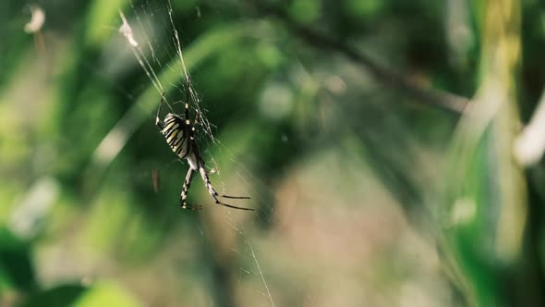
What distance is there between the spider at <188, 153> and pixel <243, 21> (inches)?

2.6 inches

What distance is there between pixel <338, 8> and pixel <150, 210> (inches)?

4.5 inches

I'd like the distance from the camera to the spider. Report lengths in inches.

9.9 inches

